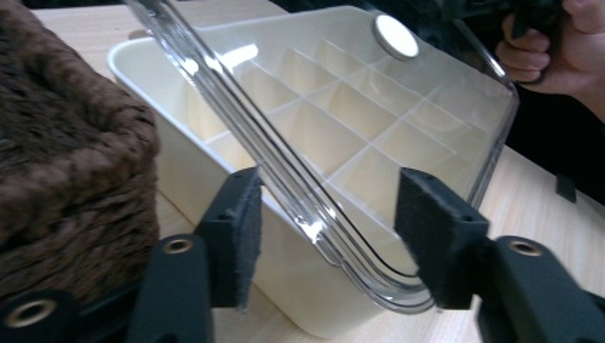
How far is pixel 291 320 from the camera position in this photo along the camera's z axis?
0.170 m

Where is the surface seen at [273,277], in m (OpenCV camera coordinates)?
(-0.015, 0.055, 0.161)

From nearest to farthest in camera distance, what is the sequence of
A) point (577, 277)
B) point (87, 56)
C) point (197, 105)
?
point (197, 105) < point (577, 277) < point (87, 56)

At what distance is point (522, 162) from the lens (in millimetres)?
366

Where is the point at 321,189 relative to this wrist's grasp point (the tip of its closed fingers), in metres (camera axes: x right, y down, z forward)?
(-0.003, -0.002, -0.009)

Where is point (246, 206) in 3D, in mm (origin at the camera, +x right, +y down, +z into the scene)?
(-15, 9, 81)

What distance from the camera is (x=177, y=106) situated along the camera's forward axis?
21.4 cm

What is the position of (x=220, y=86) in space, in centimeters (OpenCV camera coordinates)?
(-2.9, -3.0, 10.8)

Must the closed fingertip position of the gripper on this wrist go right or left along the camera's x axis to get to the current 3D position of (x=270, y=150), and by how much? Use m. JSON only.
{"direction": "left", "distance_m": 0.020}

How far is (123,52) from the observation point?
0.177 metres

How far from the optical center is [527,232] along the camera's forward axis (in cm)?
28.1

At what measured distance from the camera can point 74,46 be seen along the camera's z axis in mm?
286

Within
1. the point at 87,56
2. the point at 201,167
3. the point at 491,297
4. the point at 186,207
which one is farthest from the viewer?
the point at 87,56

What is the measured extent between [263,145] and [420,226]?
5.6cm

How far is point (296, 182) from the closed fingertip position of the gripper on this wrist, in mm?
17

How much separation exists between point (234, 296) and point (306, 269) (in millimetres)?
60

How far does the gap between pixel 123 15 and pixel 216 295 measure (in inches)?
15.06

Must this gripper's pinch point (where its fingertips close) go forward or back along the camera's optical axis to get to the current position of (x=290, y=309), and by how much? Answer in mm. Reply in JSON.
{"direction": "forward", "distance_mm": 53}

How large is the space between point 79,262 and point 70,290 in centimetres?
1.1

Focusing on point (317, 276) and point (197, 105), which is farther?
point (197, 105)

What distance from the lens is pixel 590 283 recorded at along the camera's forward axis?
0.259m

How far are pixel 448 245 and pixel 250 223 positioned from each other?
50 mm

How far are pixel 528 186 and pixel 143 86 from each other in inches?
14.99

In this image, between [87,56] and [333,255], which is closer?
[333,255]

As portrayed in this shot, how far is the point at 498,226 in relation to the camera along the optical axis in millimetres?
276

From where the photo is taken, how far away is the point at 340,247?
94mm

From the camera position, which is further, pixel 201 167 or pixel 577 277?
pixel 577 277
